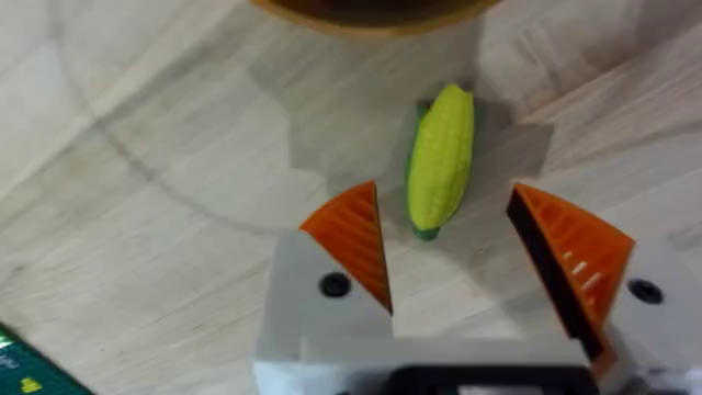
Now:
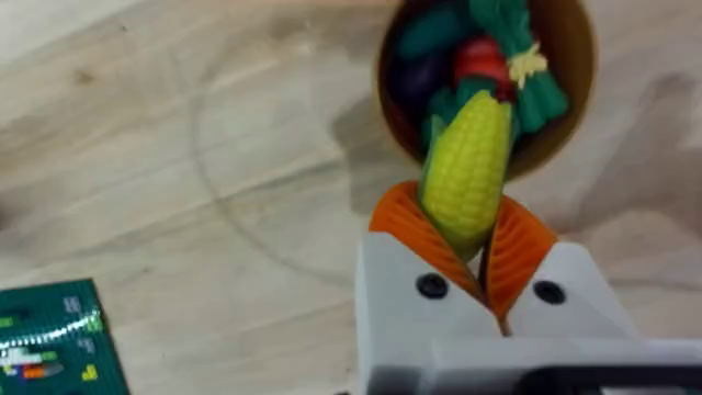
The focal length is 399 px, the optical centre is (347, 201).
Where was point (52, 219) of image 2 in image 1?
out of view
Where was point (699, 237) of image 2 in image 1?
out of view
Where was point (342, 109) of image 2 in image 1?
out of view
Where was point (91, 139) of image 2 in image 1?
out of view
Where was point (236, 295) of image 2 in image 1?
[150, 263]
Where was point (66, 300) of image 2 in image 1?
out of view
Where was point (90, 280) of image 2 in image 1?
out of view
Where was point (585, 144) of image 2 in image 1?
out of view
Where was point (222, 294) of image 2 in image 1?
[131, 267]
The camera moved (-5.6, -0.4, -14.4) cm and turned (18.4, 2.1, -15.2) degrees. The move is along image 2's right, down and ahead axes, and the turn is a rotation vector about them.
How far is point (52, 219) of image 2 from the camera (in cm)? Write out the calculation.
Same point in image 1: out of view, so can't triangulate
Depth ≈ 39.7 cm
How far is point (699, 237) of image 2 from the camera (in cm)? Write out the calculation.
Same point in image 1: out of view, so can't triangulate
Depth ≈ 35.6 cm
